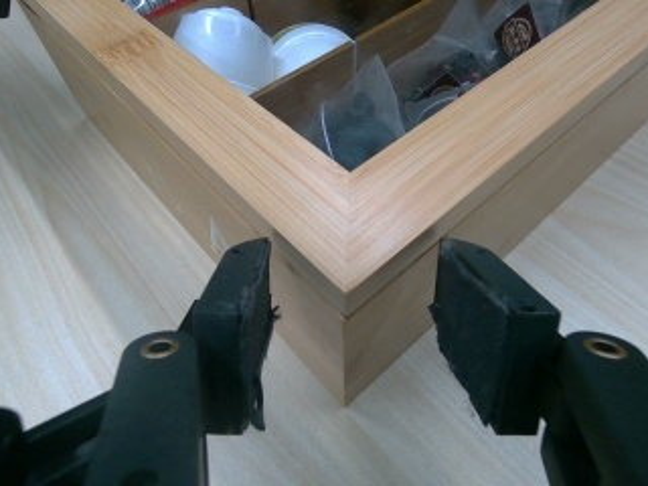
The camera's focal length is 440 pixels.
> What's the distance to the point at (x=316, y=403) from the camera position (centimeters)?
16.1cm
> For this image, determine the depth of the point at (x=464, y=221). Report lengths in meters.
0.098m
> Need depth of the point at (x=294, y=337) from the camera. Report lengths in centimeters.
15.4cm
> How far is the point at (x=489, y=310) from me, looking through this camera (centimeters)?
7.4cm
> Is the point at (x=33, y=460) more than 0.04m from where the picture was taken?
yes
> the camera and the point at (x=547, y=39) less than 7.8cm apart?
no
